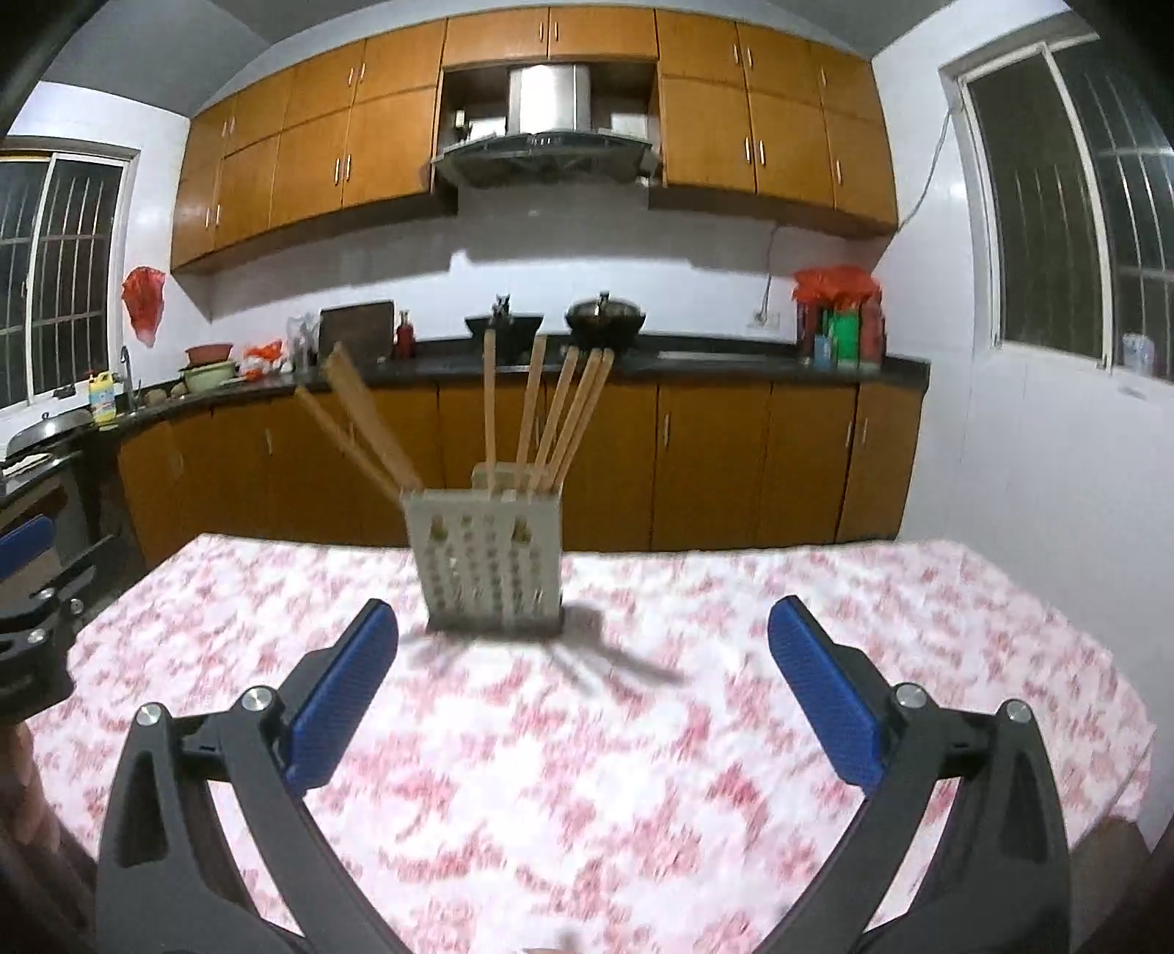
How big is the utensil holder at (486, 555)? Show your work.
Actual size ≈ 15.5 cm
Edges: (481, 464), (481, 631)
Apparent size = 631 - 464 = 167 px
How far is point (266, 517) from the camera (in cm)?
164.8
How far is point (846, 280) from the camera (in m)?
1.700
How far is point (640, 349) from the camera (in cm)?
198.6
